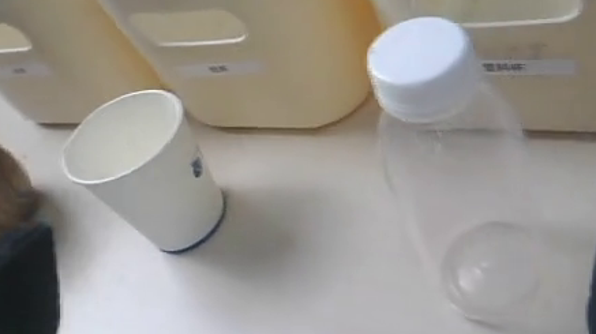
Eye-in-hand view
To centre the bottle located at (450, 134) in the next shot, should the wrist yaw left or right?
Answer: Right.
Suppose the image were accidentally flipped left-to-right. On which side of centre would the bottle located at (450, 134) then be, right or left?
Answer: Left.
